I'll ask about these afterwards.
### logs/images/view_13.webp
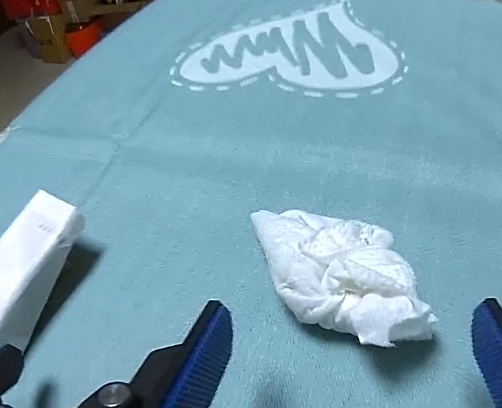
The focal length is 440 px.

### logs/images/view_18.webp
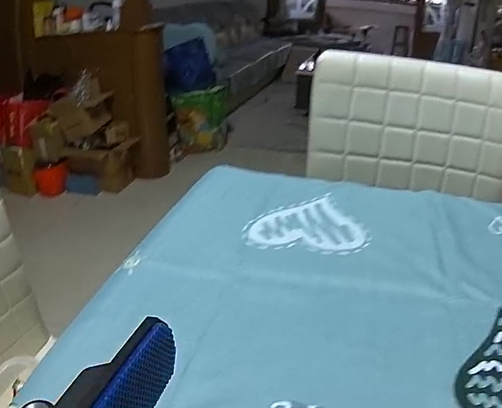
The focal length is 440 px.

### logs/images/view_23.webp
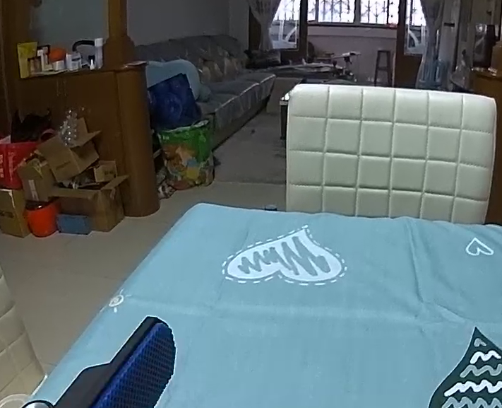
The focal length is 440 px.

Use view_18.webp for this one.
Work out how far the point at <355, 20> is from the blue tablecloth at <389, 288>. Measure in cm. about 521.3 cm
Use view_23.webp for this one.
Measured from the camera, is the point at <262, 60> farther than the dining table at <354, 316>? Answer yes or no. yes
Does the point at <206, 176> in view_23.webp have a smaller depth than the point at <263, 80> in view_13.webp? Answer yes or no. no
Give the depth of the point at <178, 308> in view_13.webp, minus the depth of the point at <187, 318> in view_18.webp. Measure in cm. -26.5 cm
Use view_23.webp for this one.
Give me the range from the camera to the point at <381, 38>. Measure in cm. about 492.1 cm
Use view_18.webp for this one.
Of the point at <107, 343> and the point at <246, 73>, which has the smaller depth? the point at <107, 343>
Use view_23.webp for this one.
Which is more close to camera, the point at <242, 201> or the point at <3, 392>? the point at <3, 392>
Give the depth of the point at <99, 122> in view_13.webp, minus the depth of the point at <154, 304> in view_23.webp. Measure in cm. -24.7 cm
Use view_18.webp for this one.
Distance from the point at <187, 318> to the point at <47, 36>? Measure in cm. about 249.7 cm
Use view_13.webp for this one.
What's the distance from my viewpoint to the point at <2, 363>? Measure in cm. about 13.7 cm
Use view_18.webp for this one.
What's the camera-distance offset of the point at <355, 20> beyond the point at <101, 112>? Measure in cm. about 265.2 cm
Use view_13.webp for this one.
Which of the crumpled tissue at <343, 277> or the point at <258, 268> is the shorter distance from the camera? the crumpled tissue at <343, 277>
